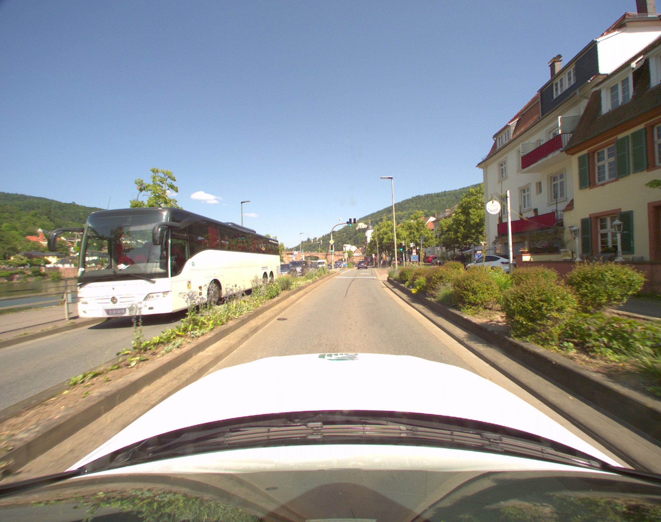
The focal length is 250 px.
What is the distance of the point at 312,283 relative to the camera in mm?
14443

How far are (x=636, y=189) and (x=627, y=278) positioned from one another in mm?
10418

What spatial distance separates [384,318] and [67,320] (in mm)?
10005

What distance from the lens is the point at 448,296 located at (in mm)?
6405

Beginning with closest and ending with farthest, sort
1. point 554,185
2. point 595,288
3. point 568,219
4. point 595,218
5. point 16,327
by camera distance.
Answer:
1. point 595,288
2. point 16,327
3. point 595,218
4. point 568,219
5. point 554,185

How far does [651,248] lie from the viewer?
1008cm

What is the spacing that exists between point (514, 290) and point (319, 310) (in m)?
5.07

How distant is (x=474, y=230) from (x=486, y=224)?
1369 centimetres

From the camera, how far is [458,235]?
39755 mm

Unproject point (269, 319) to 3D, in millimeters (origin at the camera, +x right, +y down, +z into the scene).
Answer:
(-1633, 1468, 6168)

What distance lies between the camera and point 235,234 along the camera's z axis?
39.1ft

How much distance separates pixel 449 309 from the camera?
5.90 metres

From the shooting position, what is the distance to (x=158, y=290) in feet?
21.7

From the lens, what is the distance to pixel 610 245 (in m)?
11.7

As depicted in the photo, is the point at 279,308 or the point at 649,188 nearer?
the point at 279,308

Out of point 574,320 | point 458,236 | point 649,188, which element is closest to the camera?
point 574,320

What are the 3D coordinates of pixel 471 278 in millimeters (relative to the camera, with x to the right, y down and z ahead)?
(3069, 433, 5554)

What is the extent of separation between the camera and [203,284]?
8.34m

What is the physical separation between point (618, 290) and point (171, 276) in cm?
989

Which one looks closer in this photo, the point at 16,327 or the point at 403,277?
the point at 16,327

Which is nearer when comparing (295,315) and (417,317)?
(417,317)

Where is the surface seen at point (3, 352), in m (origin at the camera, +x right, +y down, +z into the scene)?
(-7.33, 2.02, 5.46)

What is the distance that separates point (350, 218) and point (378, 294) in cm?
1693
